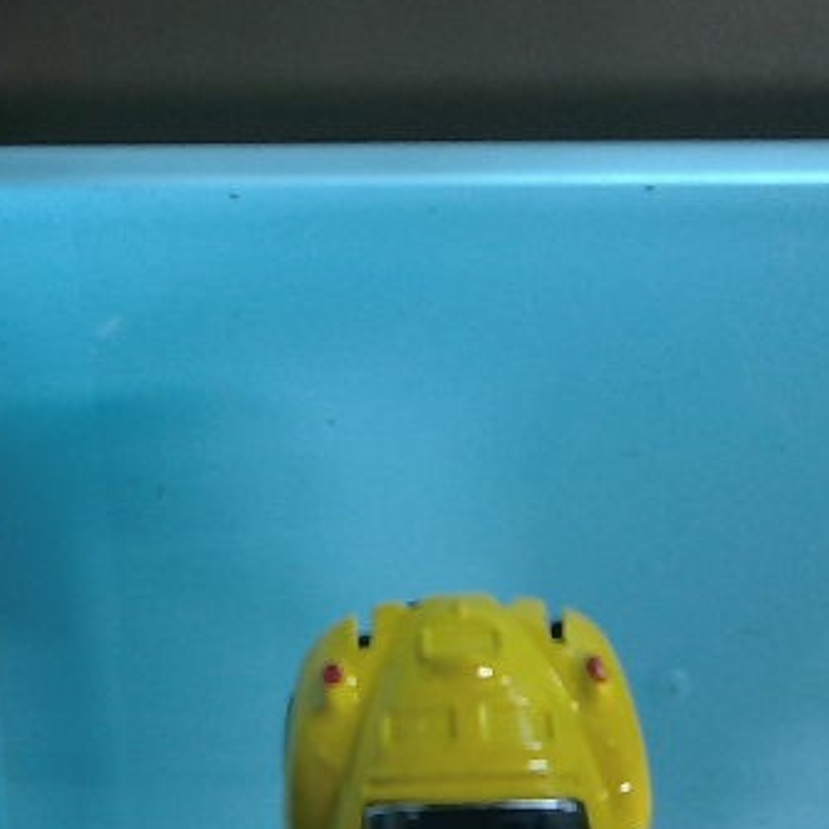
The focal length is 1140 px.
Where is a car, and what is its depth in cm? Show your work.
Pixel: (466, 743)
Edge pixels: (285, 774), (647, 774)
Apparent span = 647 - 285 = 362 px
True span ≈ 4.4 cm
Distance = focal length · true span / apparent span = 1140 · 4.4 / 362 = 13.9 cm
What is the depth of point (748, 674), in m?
0.246
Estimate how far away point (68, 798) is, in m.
0.262
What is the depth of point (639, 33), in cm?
21.8
